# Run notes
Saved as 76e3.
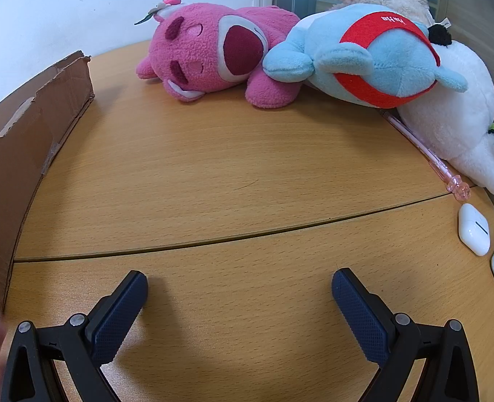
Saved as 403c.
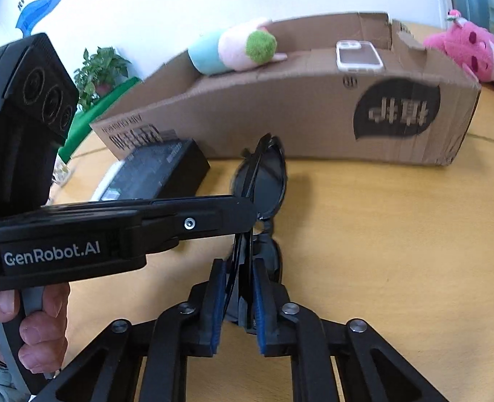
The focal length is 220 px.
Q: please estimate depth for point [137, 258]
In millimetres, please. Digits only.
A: 76
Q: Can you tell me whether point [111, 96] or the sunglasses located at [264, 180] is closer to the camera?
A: sunglasses located at [264, 180]
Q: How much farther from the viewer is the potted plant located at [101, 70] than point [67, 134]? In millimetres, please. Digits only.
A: 764
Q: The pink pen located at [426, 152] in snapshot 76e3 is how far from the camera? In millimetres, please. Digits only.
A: 177
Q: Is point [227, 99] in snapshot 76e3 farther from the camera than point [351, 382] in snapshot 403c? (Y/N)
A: Y.
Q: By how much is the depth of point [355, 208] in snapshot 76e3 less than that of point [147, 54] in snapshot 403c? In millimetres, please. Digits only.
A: 813
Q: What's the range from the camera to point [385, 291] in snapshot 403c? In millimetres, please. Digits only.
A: 112
